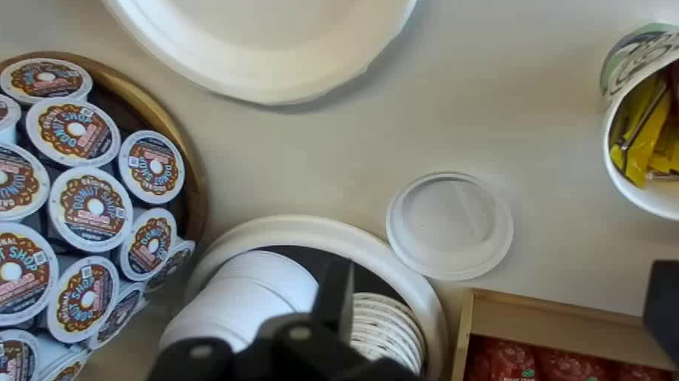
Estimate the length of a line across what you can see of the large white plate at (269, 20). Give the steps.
Actual span ≈ 18.2 cm
Opposite edges: (124, 25), (403, 25)
Span in pixels = 403 - 124 = 279 px
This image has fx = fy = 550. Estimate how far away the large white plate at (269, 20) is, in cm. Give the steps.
Distance = focal length × actual span / span in pixels = 550 × 18.2 / 279 = 35.9 cm
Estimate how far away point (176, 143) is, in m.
0.392
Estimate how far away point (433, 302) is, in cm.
43.2
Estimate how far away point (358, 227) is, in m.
0.429
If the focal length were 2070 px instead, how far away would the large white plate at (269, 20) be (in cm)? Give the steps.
Distance = focal length × actual span / span in pixels = 2070 × 18.2 / 279 = 135.0 cm
